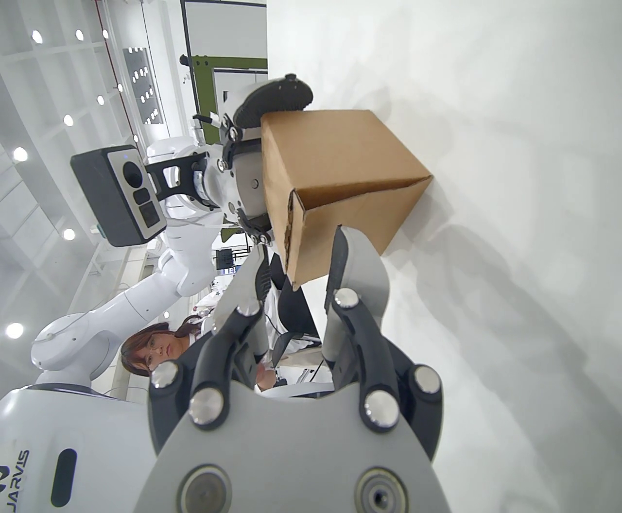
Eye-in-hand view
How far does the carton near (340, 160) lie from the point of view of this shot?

approx. 12.8cm

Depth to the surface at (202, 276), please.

approx. 51.9cm

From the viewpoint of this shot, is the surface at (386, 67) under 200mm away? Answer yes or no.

yes

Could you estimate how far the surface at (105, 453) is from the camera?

approx. 29.8cm

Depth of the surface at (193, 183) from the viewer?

approx. 23.8cm

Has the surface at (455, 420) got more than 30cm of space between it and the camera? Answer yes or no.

no

